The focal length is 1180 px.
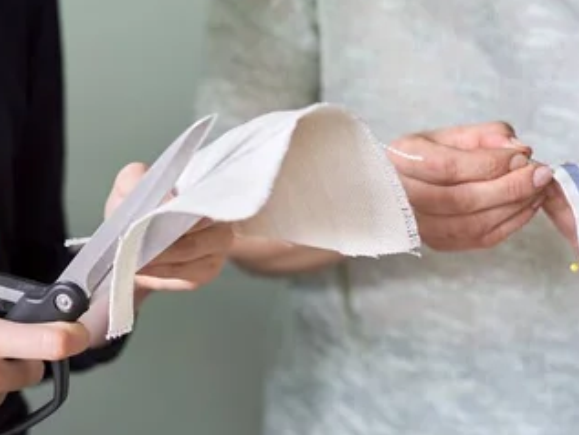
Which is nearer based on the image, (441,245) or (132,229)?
(132,229)

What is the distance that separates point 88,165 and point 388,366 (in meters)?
0.41

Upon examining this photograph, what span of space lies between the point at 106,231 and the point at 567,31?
42cm

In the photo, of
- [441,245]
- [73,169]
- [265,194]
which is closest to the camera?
[265,194]

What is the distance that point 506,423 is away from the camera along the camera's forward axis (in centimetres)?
84

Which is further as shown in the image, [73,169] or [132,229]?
[73,169]

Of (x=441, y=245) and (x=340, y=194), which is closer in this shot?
(x=340, y=194)

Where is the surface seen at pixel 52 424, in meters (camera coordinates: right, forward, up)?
(-0.23, 1.13, -0.20)

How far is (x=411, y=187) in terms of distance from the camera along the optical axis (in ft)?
2.22

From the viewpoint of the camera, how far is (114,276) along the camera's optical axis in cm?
51

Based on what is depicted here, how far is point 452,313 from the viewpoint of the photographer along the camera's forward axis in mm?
839

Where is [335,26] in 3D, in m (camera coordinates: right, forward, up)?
(0.03, 0.82, 0.13)

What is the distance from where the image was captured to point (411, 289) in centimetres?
84

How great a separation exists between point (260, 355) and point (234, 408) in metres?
0.06

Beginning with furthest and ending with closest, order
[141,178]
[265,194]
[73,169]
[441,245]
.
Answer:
[73,169]
[441,245]
[141,178]
[265,194]

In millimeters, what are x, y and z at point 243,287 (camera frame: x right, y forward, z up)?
(-47, 1230, -73)

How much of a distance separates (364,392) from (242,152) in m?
0.38

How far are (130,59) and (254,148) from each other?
2.14 ft

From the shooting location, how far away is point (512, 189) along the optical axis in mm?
660

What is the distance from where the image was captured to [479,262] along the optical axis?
84 cm

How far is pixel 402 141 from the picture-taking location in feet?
2.20

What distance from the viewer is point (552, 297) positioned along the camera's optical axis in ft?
2.77

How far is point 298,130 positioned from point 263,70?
0.31 metres
